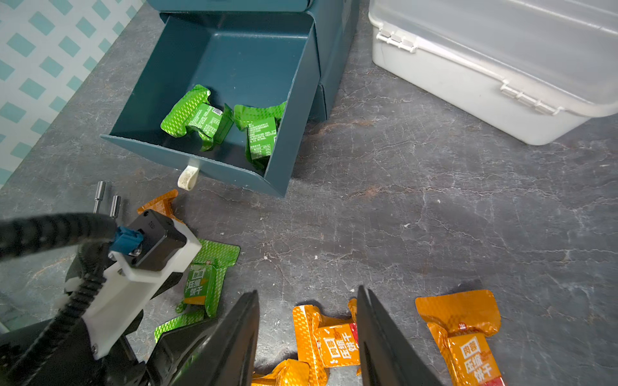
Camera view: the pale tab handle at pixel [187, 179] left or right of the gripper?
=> left
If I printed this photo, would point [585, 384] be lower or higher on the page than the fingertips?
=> lower
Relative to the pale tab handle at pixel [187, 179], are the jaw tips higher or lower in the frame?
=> lower
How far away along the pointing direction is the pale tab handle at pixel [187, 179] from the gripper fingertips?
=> 0.129 m
